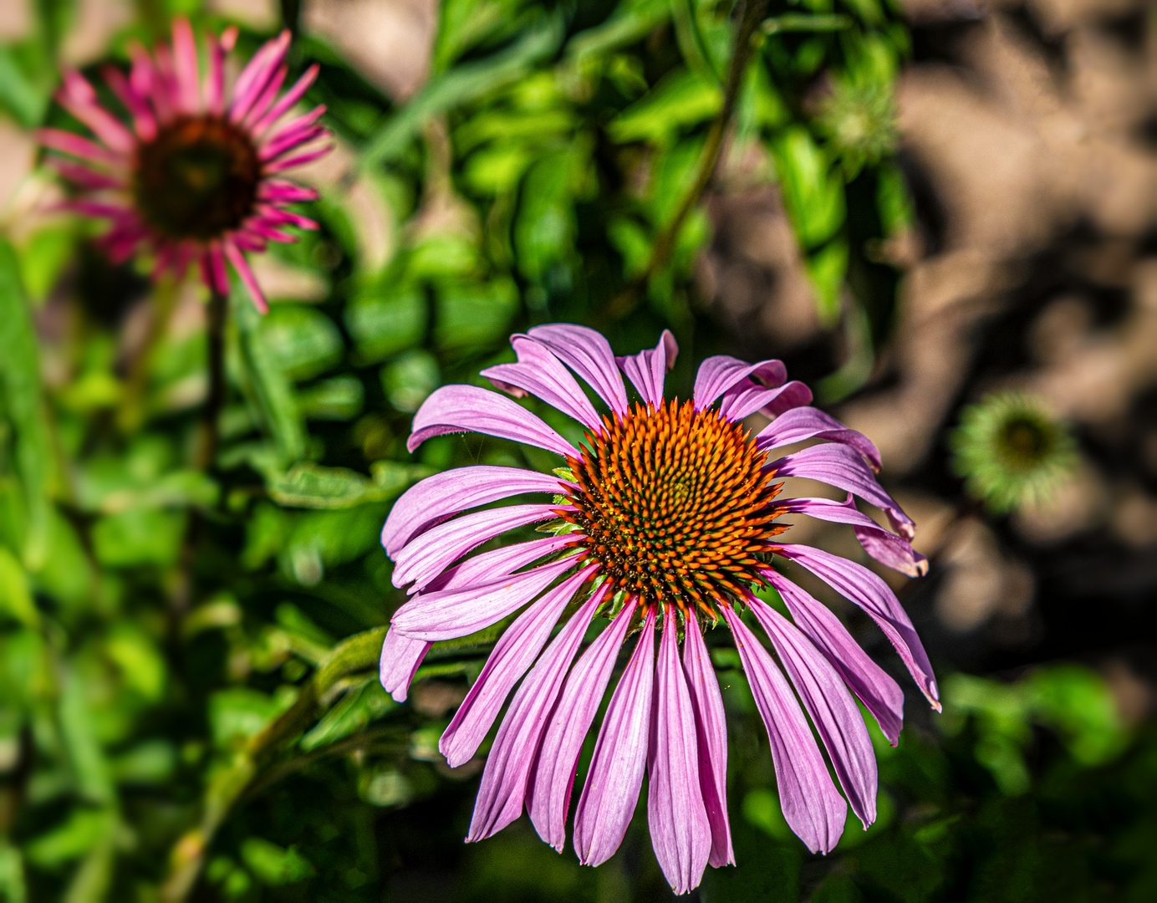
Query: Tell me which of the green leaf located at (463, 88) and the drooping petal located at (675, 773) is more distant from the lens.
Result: The green leaf
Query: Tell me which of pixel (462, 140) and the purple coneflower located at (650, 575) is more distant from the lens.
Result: Pixel (462, 140)
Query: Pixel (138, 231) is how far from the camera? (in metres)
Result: 0.216 m
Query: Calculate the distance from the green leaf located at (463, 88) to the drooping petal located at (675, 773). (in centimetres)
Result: 14.1 cm
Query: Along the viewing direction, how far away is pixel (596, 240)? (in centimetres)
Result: 27.1 cm
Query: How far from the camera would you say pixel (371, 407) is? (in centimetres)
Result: 25.4 cm
